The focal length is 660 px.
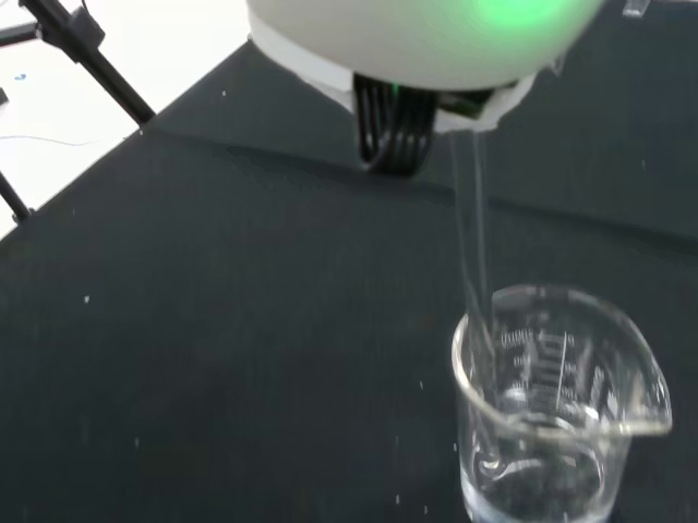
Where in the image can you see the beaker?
(555, 404)

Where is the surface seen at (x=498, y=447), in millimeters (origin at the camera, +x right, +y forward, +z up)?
(52, 238, -66)

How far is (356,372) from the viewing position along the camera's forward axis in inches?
14.31

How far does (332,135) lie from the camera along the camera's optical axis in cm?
53.7

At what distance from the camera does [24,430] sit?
36.3 cm

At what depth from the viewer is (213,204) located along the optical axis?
1.609 feet

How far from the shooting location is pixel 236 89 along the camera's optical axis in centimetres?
61.0

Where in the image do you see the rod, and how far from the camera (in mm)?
(473, 251), 416 mm

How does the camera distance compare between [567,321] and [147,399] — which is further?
[147,399]

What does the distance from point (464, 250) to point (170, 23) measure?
2390 millimetres

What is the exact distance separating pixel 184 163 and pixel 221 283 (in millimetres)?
150

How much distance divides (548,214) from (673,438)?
170 millimetres

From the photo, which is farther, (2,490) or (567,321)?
(2,490)

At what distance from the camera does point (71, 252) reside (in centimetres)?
47.0

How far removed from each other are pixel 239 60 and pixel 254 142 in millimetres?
150

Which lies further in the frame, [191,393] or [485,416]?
[191,393]

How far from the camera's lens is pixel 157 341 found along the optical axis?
398 mm

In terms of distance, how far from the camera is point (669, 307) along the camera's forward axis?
0.369 meters

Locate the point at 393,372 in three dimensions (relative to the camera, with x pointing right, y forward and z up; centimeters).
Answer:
(2.2, 36.0, -5.9)
